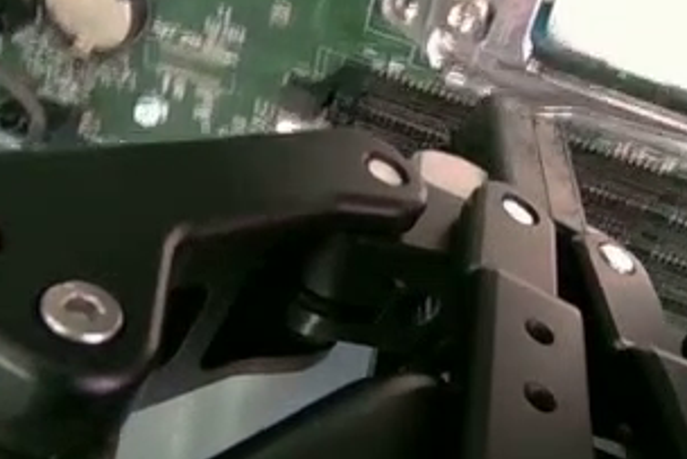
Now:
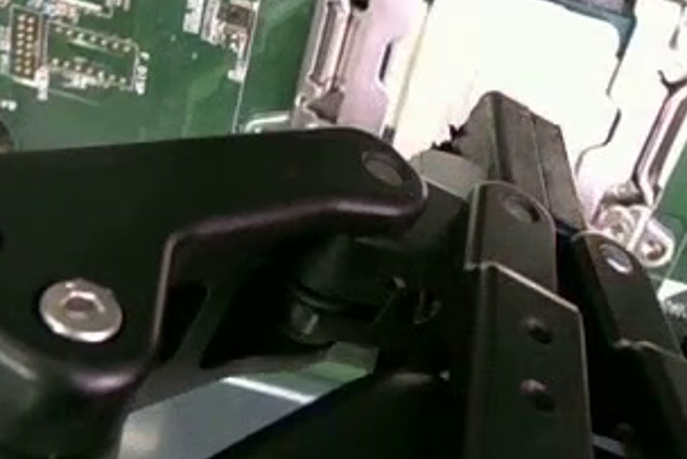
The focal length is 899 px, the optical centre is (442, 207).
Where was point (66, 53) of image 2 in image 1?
out of view
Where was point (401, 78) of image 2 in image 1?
out of view
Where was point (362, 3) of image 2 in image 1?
out of view
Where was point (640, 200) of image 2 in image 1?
out of view
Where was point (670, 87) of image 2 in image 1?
out of view
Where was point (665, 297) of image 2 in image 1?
out of view
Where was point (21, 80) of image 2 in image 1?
out of view
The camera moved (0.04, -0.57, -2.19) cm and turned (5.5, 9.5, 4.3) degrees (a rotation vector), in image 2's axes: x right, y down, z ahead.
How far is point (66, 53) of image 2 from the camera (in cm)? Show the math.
Same point in image 1: out of view, so can't triangulate
Depth ≈ 19.6 cm
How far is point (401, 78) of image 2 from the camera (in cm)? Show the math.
Same point in image 1: out of view, so can't triangulate
Depth ≈ 18.8 cm
